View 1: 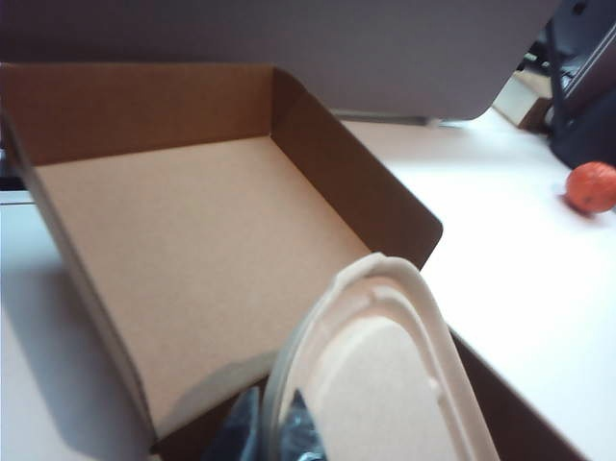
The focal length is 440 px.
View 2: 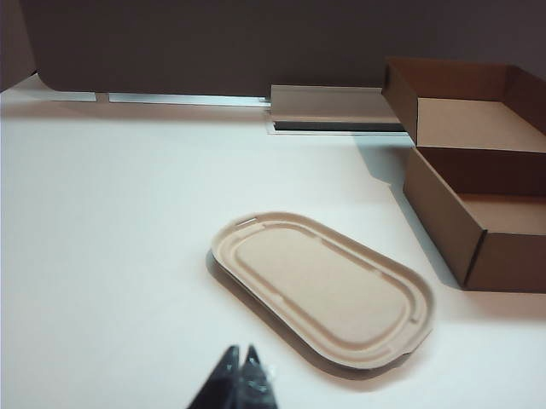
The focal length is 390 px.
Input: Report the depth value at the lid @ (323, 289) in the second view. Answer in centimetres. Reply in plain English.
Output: Estimated at 32.4 cm.
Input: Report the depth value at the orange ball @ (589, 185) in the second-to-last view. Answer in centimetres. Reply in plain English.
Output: Approximately 64.7 cm.
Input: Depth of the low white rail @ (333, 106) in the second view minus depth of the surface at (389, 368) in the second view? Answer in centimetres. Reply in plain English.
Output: That's about 48.0 cm.
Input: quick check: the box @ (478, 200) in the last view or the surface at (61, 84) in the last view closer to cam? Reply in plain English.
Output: The box @ (478, 200) in the last view.
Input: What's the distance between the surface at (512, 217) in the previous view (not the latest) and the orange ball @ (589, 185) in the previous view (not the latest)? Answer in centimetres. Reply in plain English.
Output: Close to 14.3 cm.
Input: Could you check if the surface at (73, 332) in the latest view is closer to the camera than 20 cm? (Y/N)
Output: N.
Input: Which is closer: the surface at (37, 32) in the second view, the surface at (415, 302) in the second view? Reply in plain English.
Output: It's the surface at (415, 302) in the second view.
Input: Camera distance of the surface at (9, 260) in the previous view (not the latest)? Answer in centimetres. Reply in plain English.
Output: 30.0 cm, roughly.
